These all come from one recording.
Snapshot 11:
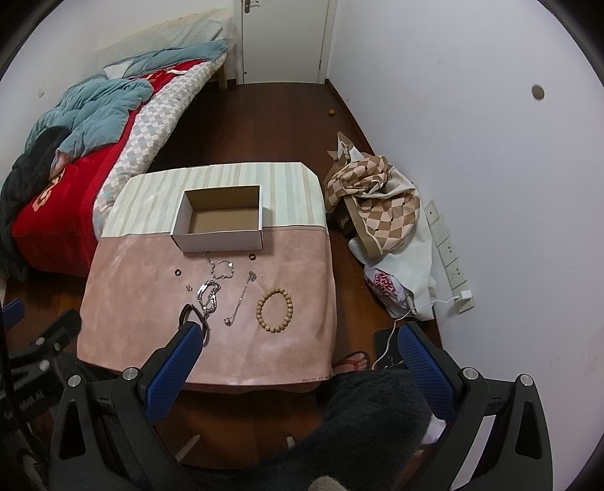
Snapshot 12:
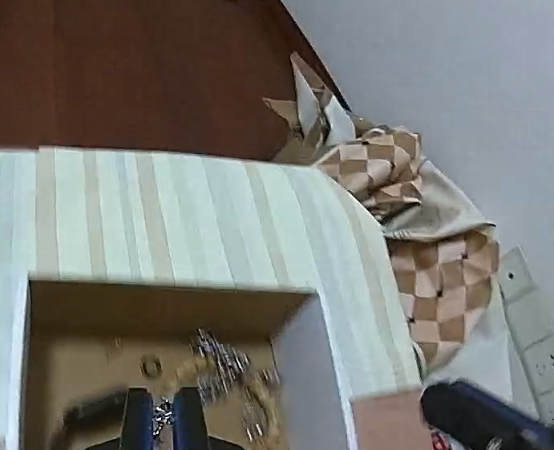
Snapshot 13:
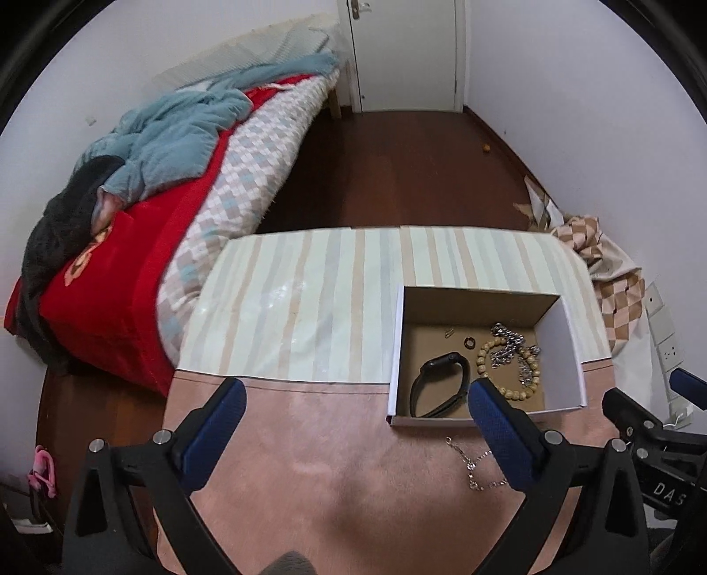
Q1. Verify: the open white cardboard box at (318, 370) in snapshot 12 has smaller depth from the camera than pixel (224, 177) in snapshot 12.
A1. yes

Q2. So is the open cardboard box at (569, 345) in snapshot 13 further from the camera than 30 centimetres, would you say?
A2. no

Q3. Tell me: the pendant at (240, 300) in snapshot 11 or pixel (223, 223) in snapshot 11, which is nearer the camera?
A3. the pendant at (240, 300) in snapshot 11

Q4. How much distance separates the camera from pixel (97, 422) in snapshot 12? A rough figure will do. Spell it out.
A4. twenty-five centimetres

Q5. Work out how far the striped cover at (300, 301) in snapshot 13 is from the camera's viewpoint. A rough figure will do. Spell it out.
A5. thirty-four centimetres

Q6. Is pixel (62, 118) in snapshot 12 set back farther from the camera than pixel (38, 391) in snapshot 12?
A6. yes

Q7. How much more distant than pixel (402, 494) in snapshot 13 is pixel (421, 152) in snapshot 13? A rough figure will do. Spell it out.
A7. one hundred seventeen centimetres

